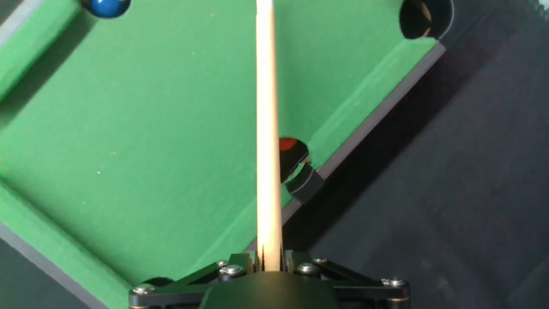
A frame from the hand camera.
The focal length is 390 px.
<question>Give the depth of the point at (383, 111) relative to the camera. A rough figure will do.</question>
<answer>About 283 millimeters</answer>
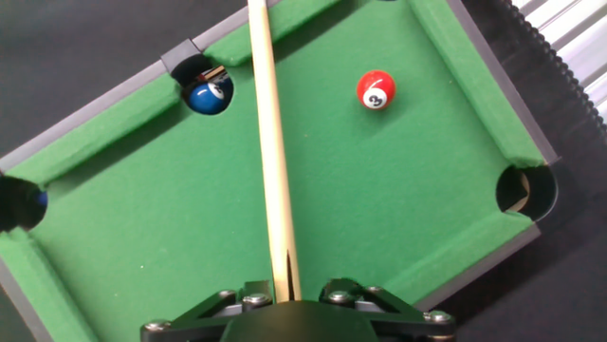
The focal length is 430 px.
<question>Give the depth of the point at (149, 76) relative to the camera. A rough figure will do.</question>
<answer>About 273 millimeters</answer>
